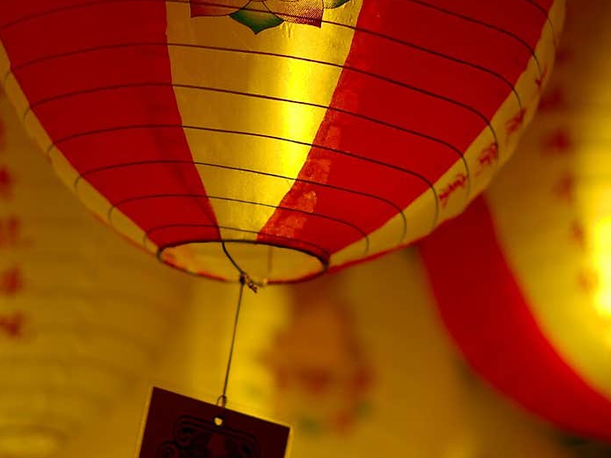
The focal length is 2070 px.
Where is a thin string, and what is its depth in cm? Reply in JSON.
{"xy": [234, 333], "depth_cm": 133.9}
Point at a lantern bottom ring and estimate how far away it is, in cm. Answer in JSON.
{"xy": [245, 258], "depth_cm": 122.7}
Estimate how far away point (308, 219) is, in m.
1.20
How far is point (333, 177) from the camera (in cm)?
117.8
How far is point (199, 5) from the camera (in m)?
1.16
